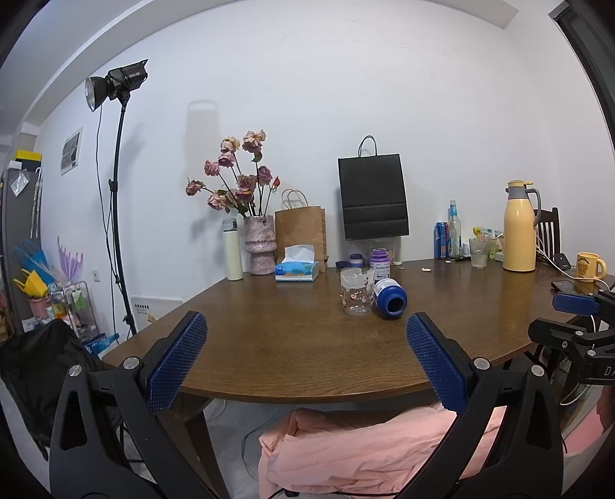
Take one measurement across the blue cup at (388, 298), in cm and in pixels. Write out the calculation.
True size ≈ 6.1 cm
Edges: (378, 309), (401, 286)
Size in pixels = √((401 - 378)² + (309 - 286)²) = 33 px
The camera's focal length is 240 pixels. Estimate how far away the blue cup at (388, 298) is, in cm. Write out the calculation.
Depth = focal length · true size / size in pixels = 240 · 6.1 / 33 = 44.4 cm
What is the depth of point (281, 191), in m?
1.015
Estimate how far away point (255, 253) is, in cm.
93.2
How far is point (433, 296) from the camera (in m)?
0.519
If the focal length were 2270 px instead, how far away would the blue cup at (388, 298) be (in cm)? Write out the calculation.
Depth = focal length · true size / size in pixels = 2270 · 6.1 / 33 = 419.6 cm
